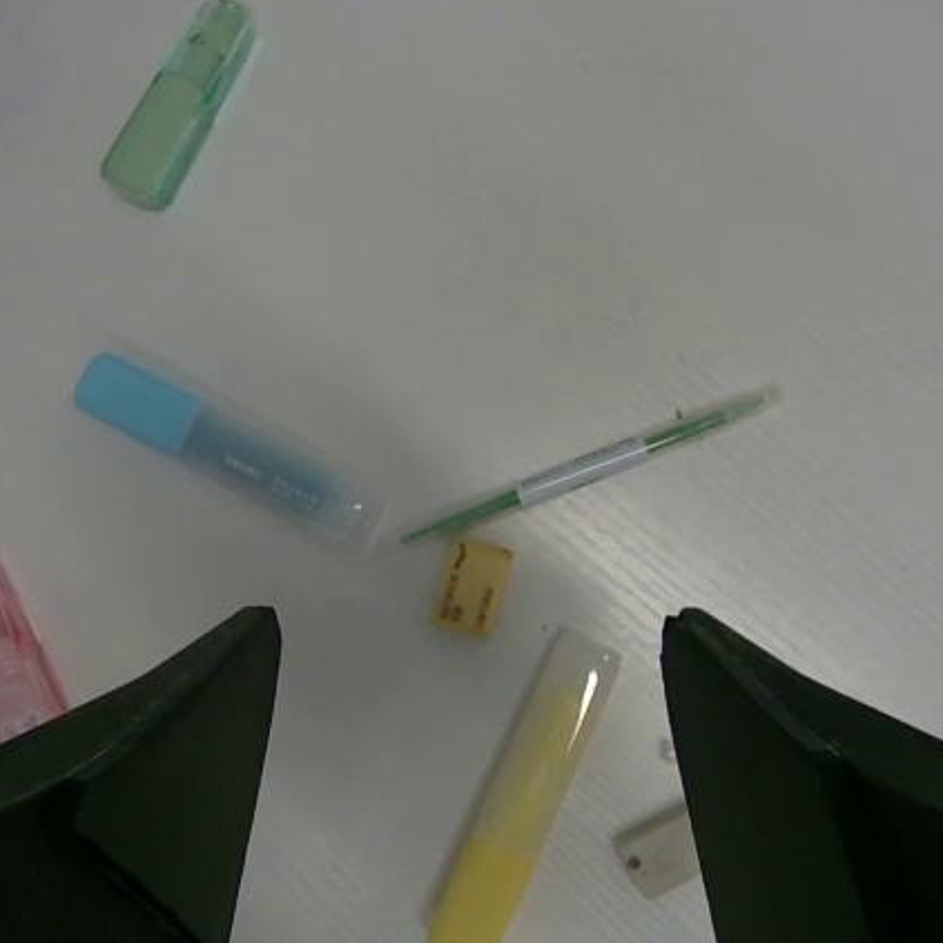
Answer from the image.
Q1. Measure how far the pink marker near (x=10, y=674) and the blue marker near (x=152, y=411) are from each other.
A1. 0.109 m.

Q2. For my lab report, what is the width of the small yellow eraser-like block near (x=475, y=580)?
A2. 0.021 m.

Q3. Longest visible extent of the blue marker near (x=152, y=411)?
A3. 0.117 m.

Q4. If you stretched a string from the thin green pen near (x=625, y=455) straight to the yellow marker near (x=491, y=879), how long would it be?
A4. 0.153 m.

